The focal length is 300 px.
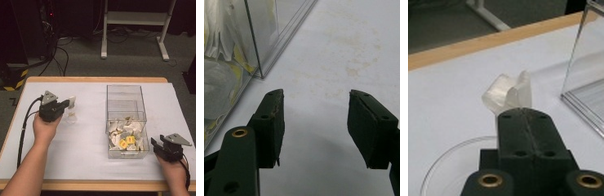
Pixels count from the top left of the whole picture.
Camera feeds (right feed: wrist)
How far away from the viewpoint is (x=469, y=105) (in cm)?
31.3

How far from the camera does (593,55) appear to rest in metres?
0.275

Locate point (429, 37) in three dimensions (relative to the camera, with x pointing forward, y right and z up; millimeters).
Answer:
(1680, -437, 341)

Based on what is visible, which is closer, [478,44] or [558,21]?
[478,44]

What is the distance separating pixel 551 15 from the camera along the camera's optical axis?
2060 mm

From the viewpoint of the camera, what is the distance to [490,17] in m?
1.877

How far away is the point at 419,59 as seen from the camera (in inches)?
15.89

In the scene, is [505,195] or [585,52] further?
[585,52]

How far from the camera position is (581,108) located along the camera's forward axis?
30.9 cm

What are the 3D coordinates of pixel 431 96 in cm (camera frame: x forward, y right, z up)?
(31.9, -8.1, 0.2)

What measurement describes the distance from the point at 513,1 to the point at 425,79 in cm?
196.4

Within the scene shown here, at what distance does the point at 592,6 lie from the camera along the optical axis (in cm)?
26.1

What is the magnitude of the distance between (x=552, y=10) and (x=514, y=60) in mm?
1855

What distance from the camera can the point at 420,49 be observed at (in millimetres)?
1575

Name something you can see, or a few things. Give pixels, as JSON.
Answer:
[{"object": "white tea bag", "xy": [510, 91]}, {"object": "clear dish", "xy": [459, 163]}]

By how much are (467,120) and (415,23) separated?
1644mm

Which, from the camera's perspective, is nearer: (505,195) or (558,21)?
(505,195)

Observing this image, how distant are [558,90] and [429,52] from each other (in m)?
0.192
